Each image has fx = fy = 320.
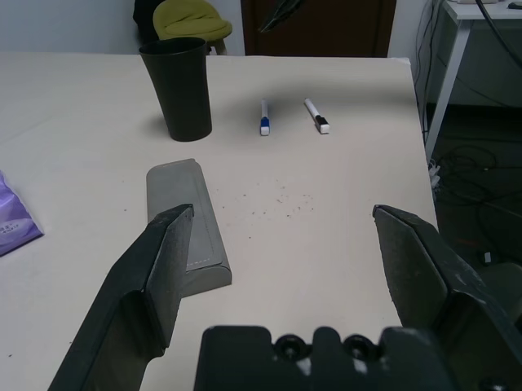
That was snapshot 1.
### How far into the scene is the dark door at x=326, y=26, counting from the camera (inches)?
76.5 in

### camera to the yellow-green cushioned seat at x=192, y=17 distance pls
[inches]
66.8 in

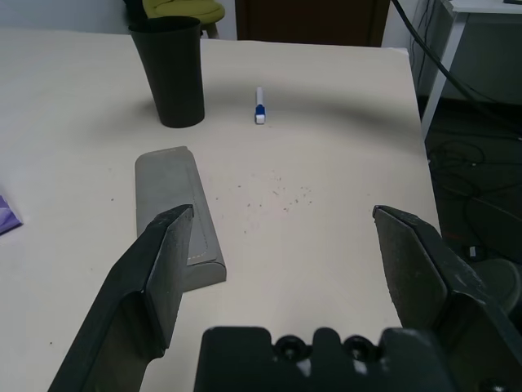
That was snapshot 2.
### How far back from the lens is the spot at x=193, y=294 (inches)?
8.9 in

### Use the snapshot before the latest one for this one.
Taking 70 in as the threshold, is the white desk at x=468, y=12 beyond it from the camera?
no

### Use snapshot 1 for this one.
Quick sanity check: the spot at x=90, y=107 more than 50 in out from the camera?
no

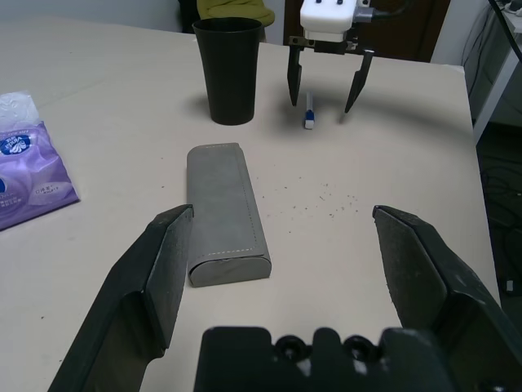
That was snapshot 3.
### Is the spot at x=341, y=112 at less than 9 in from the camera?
no

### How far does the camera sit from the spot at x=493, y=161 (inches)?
66.0 in

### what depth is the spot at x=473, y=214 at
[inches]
11.3 in

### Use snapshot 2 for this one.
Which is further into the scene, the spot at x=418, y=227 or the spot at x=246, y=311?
the spot at x=246, y=311

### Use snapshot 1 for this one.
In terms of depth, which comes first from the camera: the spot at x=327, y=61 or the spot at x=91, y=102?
the spot at x=91, y=102

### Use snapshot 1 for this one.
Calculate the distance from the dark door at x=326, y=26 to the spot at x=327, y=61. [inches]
59.0 in

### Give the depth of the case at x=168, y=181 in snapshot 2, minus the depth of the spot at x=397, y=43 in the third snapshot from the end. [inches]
-63.2 in

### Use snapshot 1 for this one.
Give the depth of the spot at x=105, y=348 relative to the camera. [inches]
2.6 in

